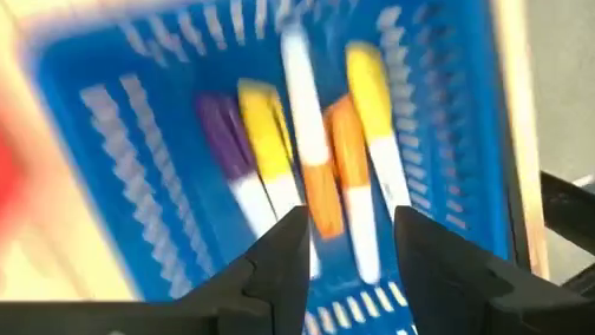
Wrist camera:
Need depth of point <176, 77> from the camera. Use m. 0.14 m
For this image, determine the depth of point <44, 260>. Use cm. 16 cm
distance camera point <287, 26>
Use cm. 14 cm
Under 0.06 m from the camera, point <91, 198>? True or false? false
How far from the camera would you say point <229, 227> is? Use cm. 17 cm
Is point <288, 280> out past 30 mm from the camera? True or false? true
